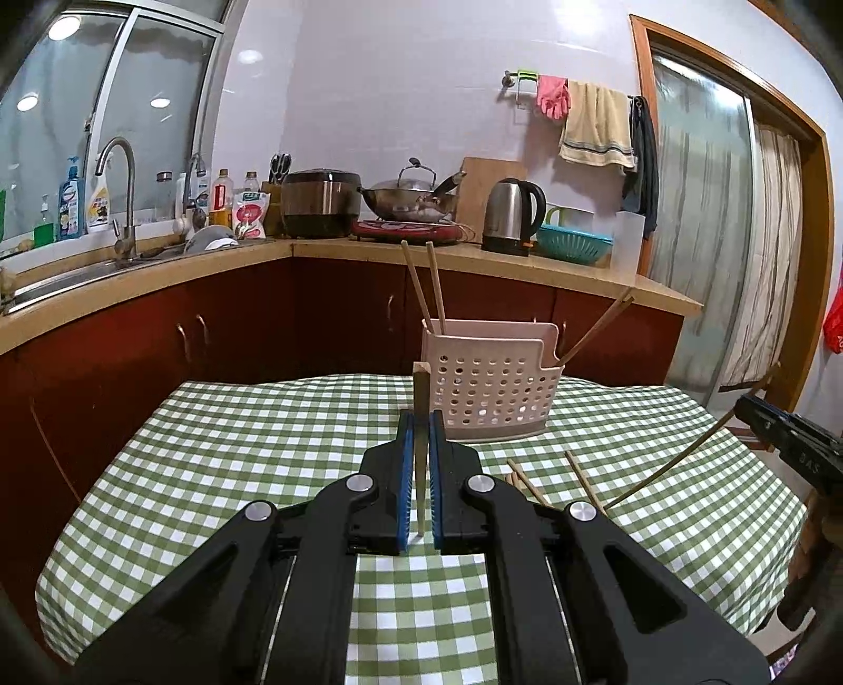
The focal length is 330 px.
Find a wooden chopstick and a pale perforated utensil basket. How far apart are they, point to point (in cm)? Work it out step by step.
Wooden chopstick: at (428, 322), depth ≈ 36.8 cm
Pale perforated utensil basket: at (496, 374), depth ≈ 37.8 cm
Offset in the image plane ≈ 10.1 cm
Depth offset = 37.8 − 36.8 = 1.0 cm
Distance = √(offset in the image plane² + depth offset²) = √(10.1² + 1.0²) = 10.1 cm
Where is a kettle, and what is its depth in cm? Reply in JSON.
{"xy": [507, 227], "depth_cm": 89.6}
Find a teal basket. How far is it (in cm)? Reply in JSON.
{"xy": [563, 243], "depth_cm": 94.5}
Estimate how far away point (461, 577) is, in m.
0.225
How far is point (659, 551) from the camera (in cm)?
21.7
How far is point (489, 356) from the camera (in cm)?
36.7
